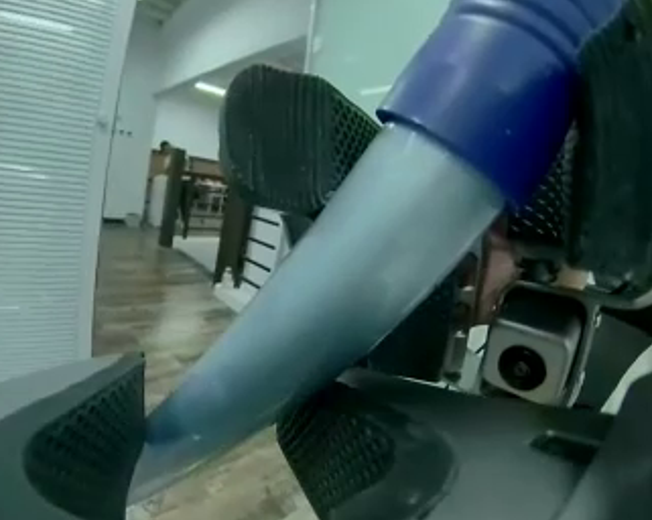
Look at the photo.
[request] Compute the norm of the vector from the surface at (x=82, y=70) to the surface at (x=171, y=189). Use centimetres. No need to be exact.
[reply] Roughly 330 cm.
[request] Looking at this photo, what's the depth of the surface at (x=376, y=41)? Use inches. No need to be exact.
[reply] Looks like 45 in.
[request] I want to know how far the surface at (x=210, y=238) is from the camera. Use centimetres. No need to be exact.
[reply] About 427 cm from the camera.
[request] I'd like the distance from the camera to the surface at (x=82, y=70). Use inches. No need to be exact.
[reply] 24 in from the camera.
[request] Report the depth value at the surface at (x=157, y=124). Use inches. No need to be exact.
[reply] That's 154 in.
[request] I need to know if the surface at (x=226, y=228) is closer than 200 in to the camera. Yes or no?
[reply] yes
